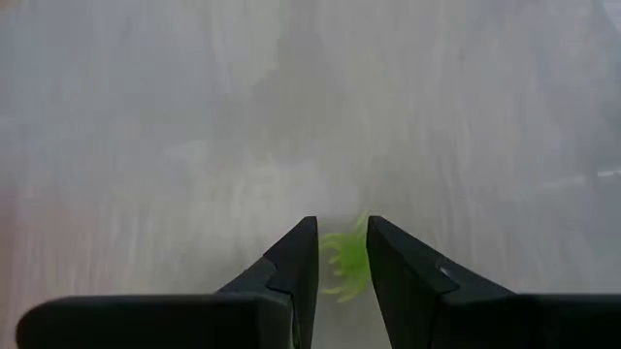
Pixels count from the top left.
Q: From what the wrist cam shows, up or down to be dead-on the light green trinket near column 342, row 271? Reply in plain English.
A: Direction: down.
